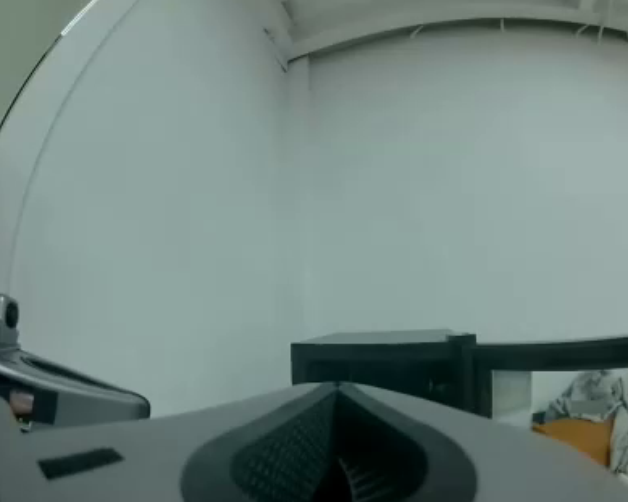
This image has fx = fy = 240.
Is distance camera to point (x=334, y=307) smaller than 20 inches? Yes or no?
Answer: No.
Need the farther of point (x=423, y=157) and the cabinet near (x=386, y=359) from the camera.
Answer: point (x=423, y=157)
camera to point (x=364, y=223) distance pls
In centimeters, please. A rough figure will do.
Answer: 98
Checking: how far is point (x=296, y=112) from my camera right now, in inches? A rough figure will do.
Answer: 50
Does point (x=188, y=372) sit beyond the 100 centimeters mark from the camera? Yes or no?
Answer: No.
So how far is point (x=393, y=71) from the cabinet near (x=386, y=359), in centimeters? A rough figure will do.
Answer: 138
